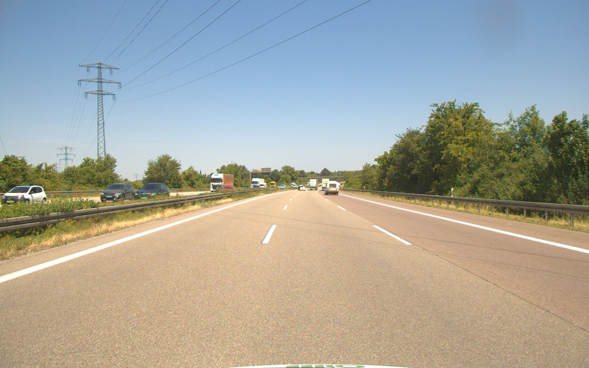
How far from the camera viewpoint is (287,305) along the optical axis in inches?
243

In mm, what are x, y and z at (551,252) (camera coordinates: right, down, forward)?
(5636, 1530, 11092)

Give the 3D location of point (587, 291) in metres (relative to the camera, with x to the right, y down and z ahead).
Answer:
(4.11, 1.51, 7.06)

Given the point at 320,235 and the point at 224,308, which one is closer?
the point at 224,308

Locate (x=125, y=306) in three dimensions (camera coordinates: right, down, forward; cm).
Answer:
(-215, 148, 615)

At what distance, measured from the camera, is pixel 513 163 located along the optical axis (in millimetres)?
33632

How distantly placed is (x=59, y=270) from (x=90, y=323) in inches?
153

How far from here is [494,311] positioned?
235 inches

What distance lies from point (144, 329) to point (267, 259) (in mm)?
4708

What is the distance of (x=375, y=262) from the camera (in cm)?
952

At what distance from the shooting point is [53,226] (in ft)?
47.3

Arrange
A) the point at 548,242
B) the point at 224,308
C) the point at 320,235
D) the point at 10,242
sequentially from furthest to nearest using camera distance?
1. the point at 320,235
2. the point at 548,242
3. the point at 10,242
4. the point at 224,308

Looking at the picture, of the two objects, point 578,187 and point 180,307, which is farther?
point 578,187

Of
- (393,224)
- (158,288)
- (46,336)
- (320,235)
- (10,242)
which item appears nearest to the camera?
(46,336)

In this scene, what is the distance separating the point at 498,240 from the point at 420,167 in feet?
143

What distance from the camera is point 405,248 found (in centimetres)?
1177

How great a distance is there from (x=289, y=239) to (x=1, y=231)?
7.09 meters

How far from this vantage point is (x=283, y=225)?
18379mm

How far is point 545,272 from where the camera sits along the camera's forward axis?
28.2 ft

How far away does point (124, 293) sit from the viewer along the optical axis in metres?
6.85

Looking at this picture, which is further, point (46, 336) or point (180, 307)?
point (180, 307)

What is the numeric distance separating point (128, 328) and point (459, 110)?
50.7 meters

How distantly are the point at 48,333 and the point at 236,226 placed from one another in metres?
12.5
